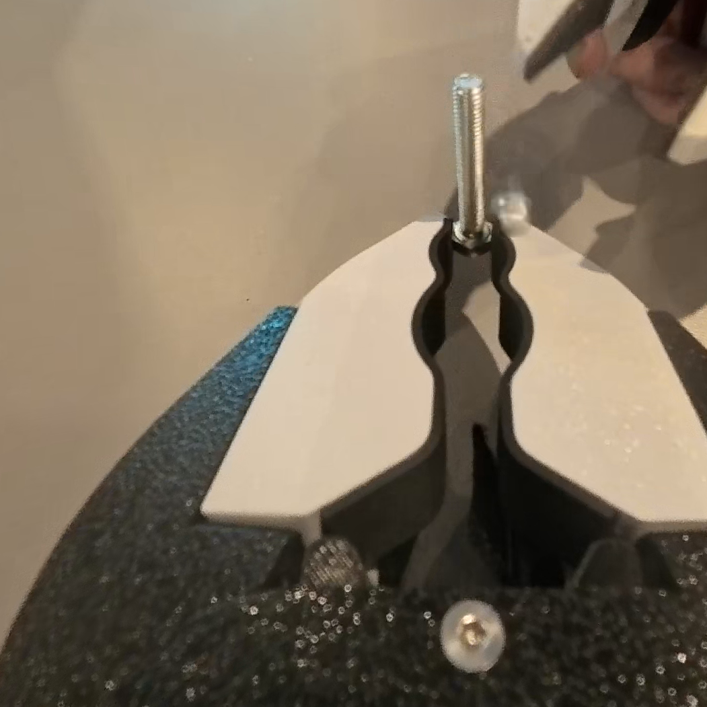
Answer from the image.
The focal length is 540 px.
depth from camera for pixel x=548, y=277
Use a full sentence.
In this image, the depth of pixel x=548, y=277 is roughly 97 millimeters.

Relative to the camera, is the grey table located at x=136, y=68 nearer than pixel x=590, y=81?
Nope.

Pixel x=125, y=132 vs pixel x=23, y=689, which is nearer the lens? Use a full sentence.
Comparing pixel x=125, y=132 and pixel x=23, y=689, the smaller distance from the camera belongs to pixel x=23, y=689.

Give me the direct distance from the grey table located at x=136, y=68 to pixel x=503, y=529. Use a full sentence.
The Euclidean distance from the grey table located at x=136, y=68 to pixel x=503, y=529 measures 237 millimeters.

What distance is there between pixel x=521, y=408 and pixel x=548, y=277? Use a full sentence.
Measured in 3D, the distance from pixel x=521, y=408 to pixel x=548, y=277 is 33 millimeters.

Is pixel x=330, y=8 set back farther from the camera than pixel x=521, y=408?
Yep.

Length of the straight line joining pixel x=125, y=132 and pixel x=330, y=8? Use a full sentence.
Between pixel x=125, y=132 and pixel x=330, y=8, the distance is 107 millimeters.

